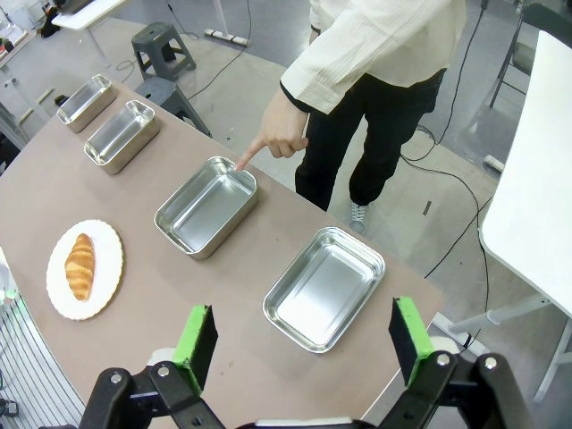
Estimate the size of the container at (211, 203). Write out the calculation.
Actual size ≈ 19.0 cm
Edges: (173, 244), (240, 171)
Size in the image = sqrt((240 - 173)^2 + (244 - 171)^2) = 99 px
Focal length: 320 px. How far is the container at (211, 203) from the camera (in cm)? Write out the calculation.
Depth = focal length * actual size / size in the image = 320 * 19.0 / 99 = 61.4 cm
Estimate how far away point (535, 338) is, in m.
1.166
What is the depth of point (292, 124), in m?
0.540
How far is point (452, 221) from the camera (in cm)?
150.2
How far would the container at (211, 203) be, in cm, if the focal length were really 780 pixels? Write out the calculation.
Depth = focal length * actual size / size in the image = 780 * 19.0 / 99 = 149.7 cm
